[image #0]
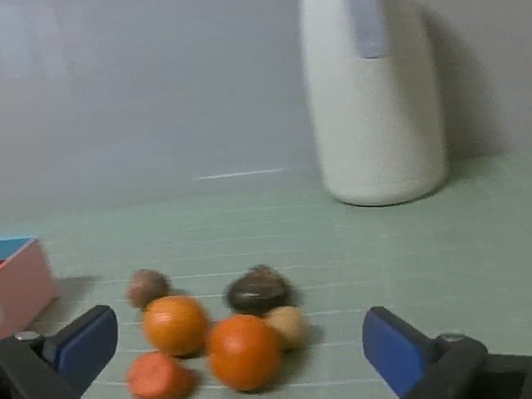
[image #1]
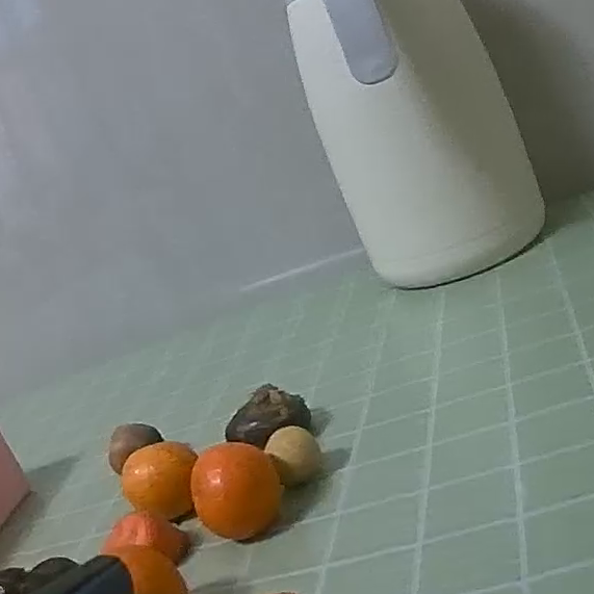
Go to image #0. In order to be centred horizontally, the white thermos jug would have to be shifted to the left.
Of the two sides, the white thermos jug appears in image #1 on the right.
